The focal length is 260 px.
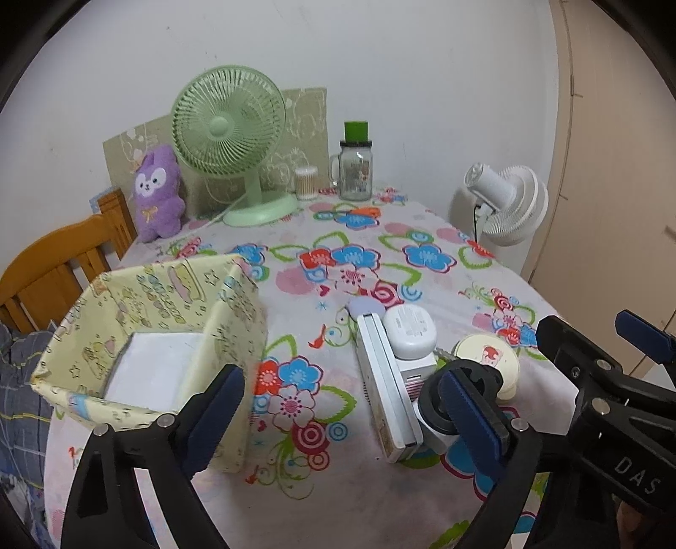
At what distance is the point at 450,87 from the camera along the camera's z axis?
547 millimetres

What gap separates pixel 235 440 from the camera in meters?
0.15

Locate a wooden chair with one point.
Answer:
[55,266]

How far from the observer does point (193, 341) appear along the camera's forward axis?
24.4cm

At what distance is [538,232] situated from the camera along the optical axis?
994mm

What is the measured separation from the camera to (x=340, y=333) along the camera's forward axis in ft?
0.87

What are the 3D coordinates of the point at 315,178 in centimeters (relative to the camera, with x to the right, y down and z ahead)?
(-6.0, -27.5, 56.9)

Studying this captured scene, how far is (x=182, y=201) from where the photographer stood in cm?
48.5

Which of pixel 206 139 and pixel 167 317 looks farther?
pixel 206 139

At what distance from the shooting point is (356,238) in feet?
1.40

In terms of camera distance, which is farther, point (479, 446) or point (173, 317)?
point (173, 317)

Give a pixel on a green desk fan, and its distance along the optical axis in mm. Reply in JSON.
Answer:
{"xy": [233, 139], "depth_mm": 344}

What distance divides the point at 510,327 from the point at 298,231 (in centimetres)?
37.1

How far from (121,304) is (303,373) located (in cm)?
23.0

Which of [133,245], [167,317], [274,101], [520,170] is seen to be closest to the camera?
[167,317]

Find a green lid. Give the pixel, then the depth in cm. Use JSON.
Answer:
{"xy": [356, 131], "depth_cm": 47.2}

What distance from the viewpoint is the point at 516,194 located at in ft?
2.00

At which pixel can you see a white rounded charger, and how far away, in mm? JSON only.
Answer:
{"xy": [411, 333], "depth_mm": 203}

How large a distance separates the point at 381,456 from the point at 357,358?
97 mm

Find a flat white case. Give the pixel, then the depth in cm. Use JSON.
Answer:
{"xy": [386, 388], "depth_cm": 17.0}

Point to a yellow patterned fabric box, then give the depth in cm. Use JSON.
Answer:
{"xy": [169, 333], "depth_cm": 24.7}

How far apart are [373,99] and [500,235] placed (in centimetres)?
53.5

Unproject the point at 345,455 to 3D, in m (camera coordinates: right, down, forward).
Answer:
(0.004, 0.121, 0.169)
